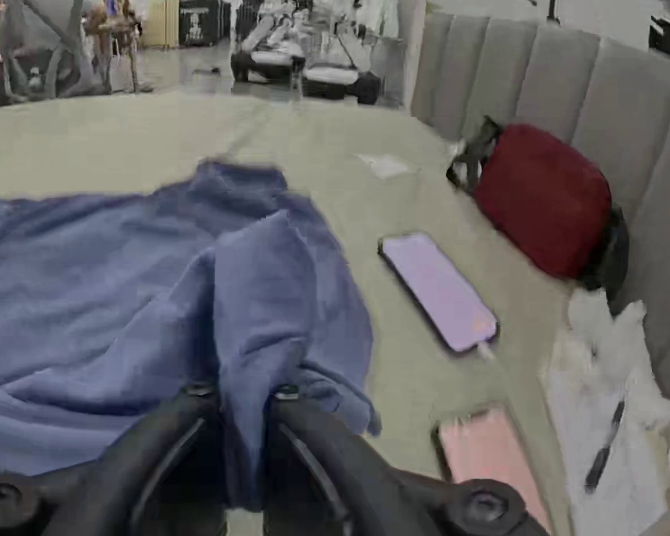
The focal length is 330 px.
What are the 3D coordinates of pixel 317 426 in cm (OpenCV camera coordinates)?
(-0.3, 4.1, 7.9)

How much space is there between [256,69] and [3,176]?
335.4 cm

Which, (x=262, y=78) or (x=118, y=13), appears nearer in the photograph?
(x=118, y=13)

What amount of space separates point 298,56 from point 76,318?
407.5 centimetres

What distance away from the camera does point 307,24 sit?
2.958m

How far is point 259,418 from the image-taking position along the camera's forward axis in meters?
0.092

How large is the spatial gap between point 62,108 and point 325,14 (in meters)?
2.481

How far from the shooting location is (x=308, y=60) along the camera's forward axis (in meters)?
3.336

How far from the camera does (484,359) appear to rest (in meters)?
0.301

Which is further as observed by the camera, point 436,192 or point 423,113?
point 423,113

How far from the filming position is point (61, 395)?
158 millimetres

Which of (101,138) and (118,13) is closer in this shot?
(101,138)

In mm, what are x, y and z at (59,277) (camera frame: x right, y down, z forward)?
(-261, 18, 238)

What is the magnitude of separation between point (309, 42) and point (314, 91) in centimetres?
120.6

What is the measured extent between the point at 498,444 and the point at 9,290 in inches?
18.02

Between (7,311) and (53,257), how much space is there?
8.1 centimetres

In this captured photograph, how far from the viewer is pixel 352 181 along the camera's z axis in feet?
1.698

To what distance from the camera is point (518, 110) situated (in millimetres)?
546

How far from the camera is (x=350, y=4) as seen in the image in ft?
6.888

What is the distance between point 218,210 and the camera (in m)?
0.356

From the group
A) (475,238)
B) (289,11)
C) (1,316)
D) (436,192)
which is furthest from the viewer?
(289,11)

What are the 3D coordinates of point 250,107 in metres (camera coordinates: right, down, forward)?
(-0.207, -0.419, 0.763)

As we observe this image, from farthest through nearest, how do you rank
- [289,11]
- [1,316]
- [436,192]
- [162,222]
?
[289,11] > [436,192] > [162,222] > [1,316]
